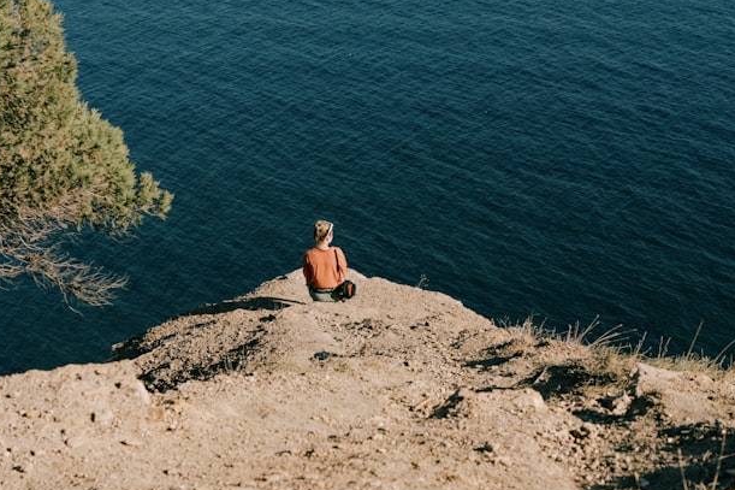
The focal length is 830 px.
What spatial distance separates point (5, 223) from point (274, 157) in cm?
4437

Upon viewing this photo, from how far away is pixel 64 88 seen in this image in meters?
20.0

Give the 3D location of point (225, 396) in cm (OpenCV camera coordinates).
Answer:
(-281, 299, 1679)

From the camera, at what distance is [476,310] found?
163ft

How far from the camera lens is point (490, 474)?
12388 millimetres

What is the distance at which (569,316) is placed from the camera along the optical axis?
49460 mm

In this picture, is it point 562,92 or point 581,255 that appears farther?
point 562,92

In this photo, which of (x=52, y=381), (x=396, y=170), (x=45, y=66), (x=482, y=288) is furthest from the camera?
(x=396, y=170)

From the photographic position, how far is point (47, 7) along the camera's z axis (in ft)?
67.7

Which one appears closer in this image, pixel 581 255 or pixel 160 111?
pixel 581 255

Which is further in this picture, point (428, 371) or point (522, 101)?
point (522, 101)

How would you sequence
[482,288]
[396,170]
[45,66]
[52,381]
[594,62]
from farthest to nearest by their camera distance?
[594,62], [396,170], [482,288], [45,66], [52,381]

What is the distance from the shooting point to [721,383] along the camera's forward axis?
622 inches

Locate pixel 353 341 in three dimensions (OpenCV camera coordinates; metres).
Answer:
(-0.37, 2.52, 22.05)

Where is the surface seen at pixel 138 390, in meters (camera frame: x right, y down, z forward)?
(-4.46, 2.82, 16.57)

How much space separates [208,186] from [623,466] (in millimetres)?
51606

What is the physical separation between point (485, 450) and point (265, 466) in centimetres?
349

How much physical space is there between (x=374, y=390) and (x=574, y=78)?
60247mm

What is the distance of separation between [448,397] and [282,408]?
10.7 ft

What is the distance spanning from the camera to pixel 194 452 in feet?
46.8

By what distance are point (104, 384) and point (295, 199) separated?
43716mm

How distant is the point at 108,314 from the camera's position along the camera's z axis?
50561 millimetres

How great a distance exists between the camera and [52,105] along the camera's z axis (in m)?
19.7
